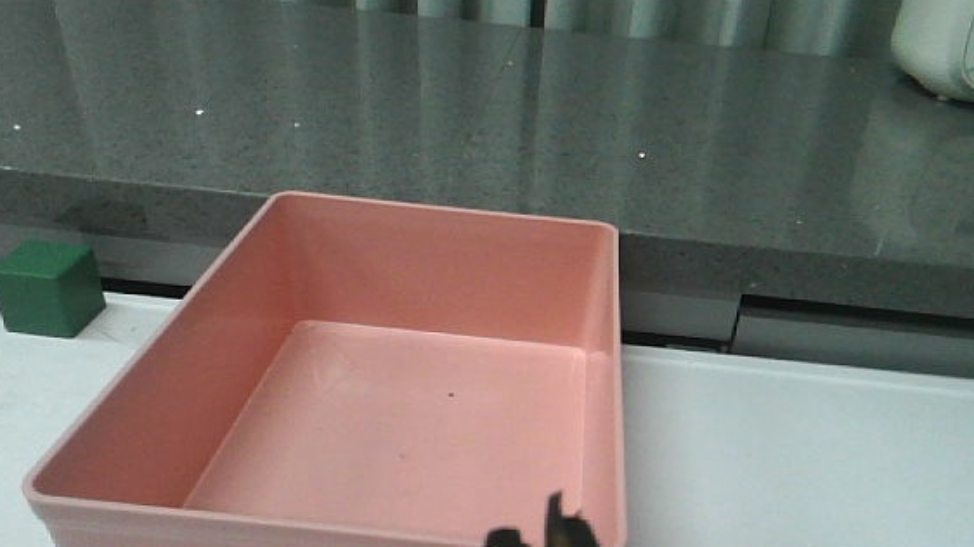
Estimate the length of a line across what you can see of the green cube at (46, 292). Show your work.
Actual size ≈ 6.7 cm
Edges: (46, 241), (46, 334)
Apparent size = 334 − 241 = 93 px
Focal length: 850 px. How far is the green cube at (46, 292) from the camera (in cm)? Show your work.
Distance from the camera = focal length × actual size / apparent size = 850 × 6.7 / 93 = 61.2 cm
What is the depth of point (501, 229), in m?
0.586
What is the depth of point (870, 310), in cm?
63.2
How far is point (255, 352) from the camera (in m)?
0.558
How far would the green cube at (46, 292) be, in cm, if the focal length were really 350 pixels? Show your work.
Distance from the camera = focal length × actual size / apparent size = 350 × 6.7 / 93 = 25.2 cm
